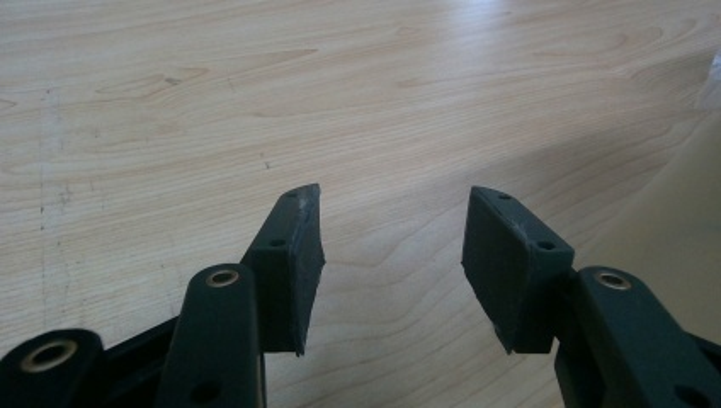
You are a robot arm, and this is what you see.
Q: Check: the spot at column 364, row 260 nearer than 390 mm to camera?
A: Yes.
Q: Check: the spot at column 211, row 240 nearer than 88 mm to camera?
A: No.
Q: Check: the spot at column 237, row 237 nearer than 100 mm to camera?
A: No.
Q: Check: the spot at column 126, row 322 nearer than 80 mm to camera?
A: No.
Q: Check: the spot at column 300, row 194 nearer than 60 mm to camera?
A: No.
Q: Check: the spot at column 592, row 221 nearer than 430 mm to camera?
A: Yes.
Q: dist the spot at column 592, row 221 to the spot at column 521, row 249? Answer in millimeters. A rough figure will do.
A: Roughly 134 mm.
